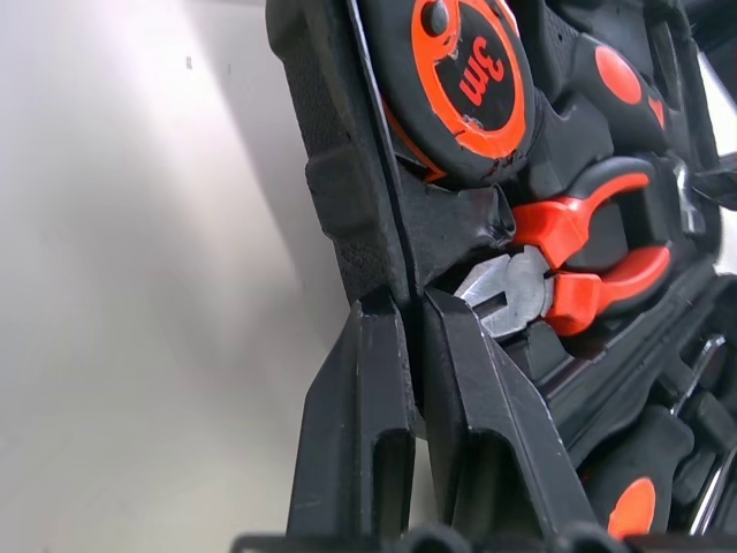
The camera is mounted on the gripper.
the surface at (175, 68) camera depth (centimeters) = 13
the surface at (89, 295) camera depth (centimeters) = 10
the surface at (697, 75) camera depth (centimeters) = 20
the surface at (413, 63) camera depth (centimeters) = 10
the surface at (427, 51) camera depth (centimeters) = 10
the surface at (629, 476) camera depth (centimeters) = 14
